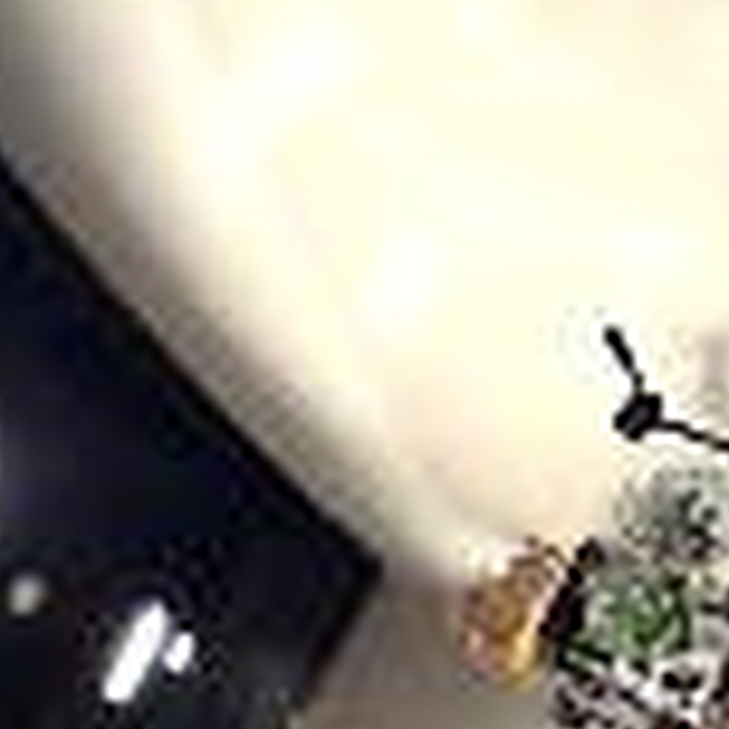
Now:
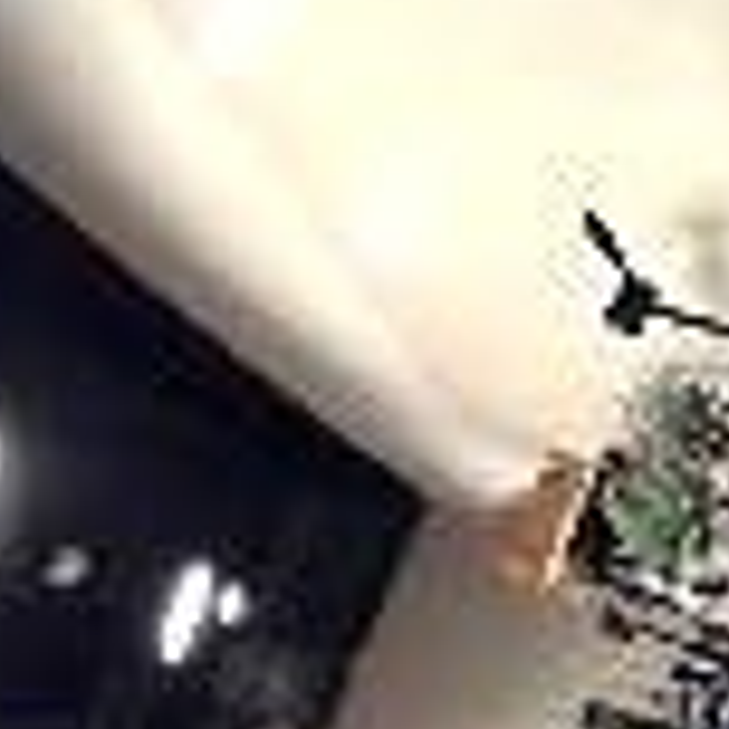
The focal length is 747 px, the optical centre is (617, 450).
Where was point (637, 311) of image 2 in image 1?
[643, 421]
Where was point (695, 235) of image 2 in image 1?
[703, 355]
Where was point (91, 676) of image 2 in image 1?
[31, 706]
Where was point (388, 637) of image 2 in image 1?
[333, 703]
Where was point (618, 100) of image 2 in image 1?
[652, 226]
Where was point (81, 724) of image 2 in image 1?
out of view
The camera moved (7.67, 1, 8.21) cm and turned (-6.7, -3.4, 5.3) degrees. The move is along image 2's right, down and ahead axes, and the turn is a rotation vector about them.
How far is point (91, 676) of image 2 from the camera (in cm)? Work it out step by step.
In image 1: (31, 706)
Lens distortion: too large to triangulate
Estimated depth: about 342.0 cm
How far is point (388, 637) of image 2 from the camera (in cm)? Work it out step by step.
In image 1: (333, 703)
Lens distortion: too large to triangulate
Estimated depth: about 568.5 cm
